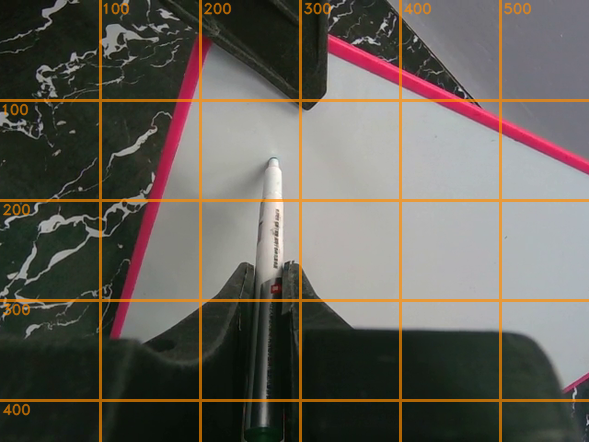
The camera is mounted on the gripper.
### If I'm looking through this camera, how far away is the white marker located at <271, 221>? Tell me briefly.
Roughly 15.5 cm from the viewpoint.

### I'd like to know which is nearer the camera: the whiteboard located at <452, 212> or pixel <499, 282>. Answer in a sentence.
The whiteboard located at <452, 212> is the nearer one.

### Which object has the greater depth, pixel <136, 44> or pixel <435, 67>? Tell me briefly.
Farther: pixel <435, 67>

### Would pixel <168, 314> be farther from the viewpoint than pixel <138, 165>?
no

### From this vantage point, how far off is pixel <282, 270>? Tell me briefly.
13.9 cm or so.

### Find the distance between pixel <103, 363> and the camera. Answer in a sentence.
Its depth is about 3.4 cm.

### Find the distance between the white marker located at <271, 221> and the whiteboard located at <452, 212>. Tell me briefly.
Estimated: 12.4 cm.

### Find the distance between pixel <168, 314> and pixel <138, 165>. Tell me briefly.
Just about 17.7 cm.

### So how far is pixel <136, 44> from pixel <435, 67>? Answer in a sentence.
The distance is about 41.3 cm.

